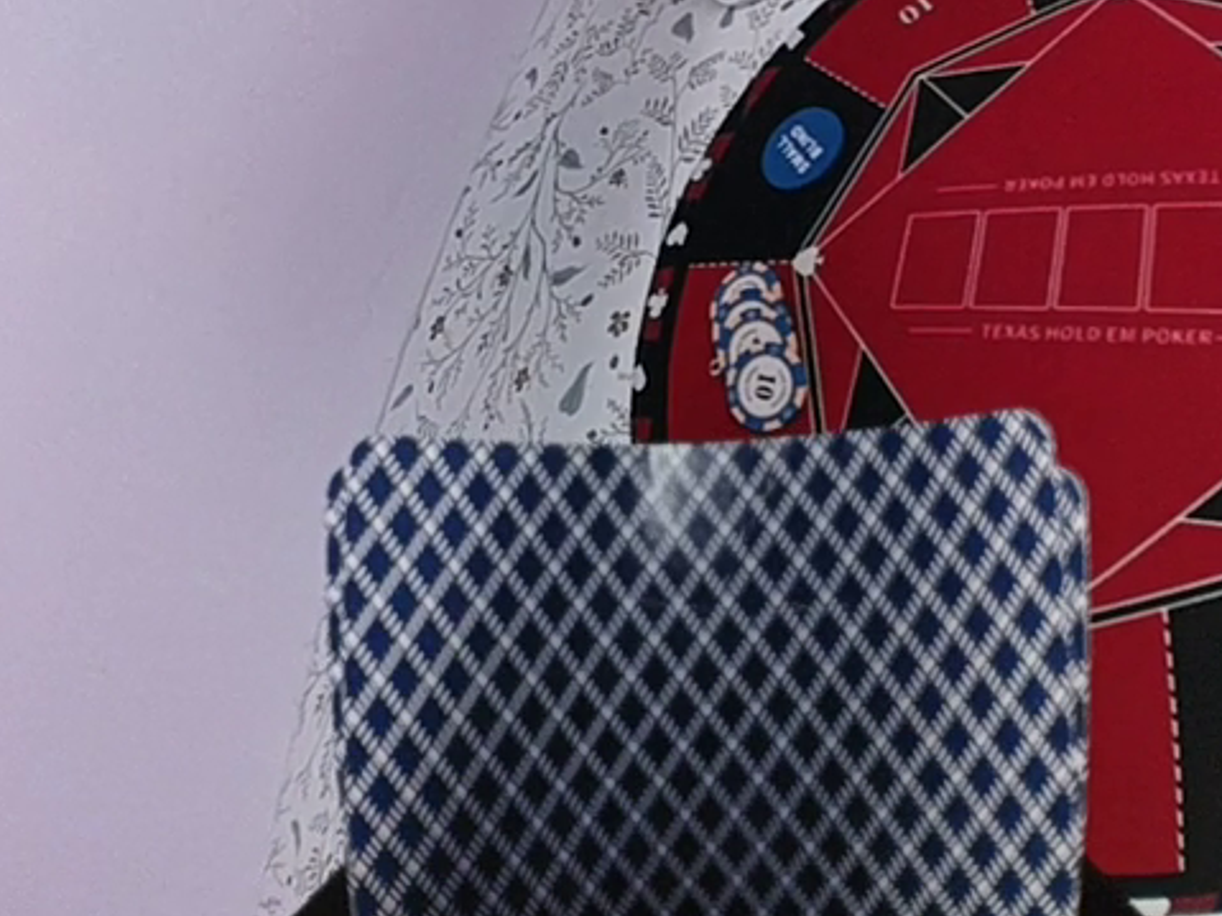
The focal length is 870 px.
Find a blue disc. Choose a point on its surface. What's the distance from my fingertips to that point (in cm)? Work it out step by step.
Where the fingertips would meet: at (716, 816), depth ~ 9.4 cm
Blue disc: at (802, 151), depth ~ 43.3 cm
Ahead = object depth - fingertip depth = 43.3 - 9.4 = 33.9 cm
Right of the fingertips ~ 4.5 cm
Down from the fingertips ~ -16.6 cm
Total distance = sqrt(ahead**2 + right**2 + down**2) = sqrt(33.9**2 + 4.5**2 + (-16.6)**2) = 38.0 cm
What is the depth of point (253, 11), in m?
0.516
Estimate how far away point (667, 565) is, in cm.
6.6
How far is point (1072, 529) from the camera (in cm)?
6.5
